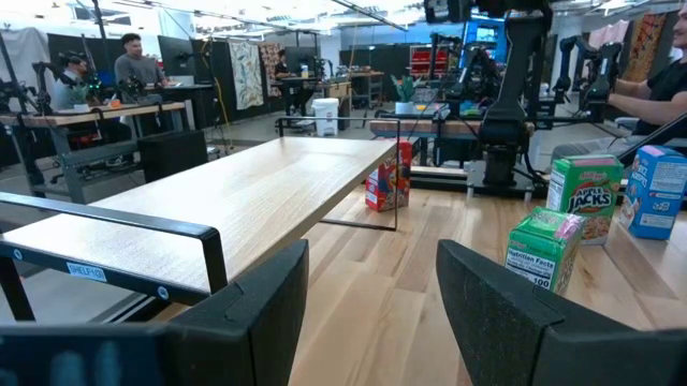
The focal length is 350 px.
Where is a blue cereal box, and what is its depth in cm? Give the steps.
Location: (655, 191)
Edges: (642, 237), (666, 148)
Apparent size = sqrt((666 - 642)^2 + (237 - 148)^2) = 92 px
Physical size ≈ 13.2 cm
Distance from the camera = focal length * physical size / apparent size = 350 * 13.2 / 92 = 50.2 cm
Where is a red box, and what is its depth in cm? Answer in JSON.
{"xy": [380, 183], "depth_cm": 62.9}
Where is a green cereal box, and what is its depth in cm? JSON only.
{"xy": [585, 175], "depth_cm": 46.8}
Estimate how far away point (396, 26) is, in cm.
392.4
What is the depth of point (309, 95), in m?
4.168
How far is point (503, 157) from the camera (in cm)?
68.3
